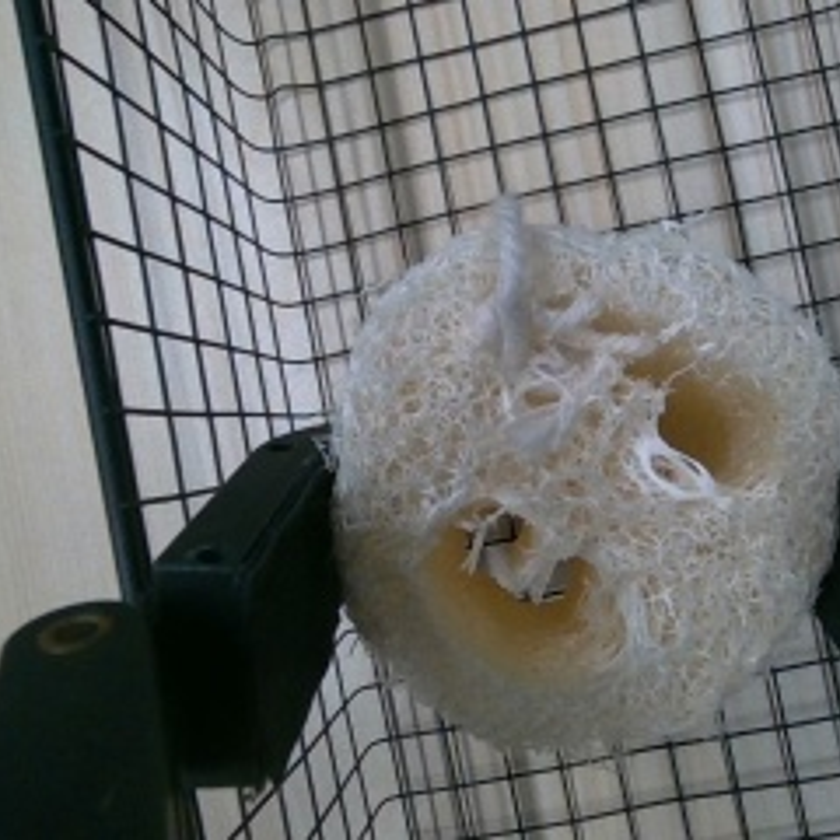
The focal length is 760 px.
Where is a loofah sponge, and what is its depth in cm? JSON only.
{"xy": [593, 414], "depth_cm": 7.1}
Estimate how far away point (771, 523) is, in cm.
7.3
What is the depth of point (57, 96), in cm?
10.5
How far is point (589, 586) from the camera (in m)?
0.075
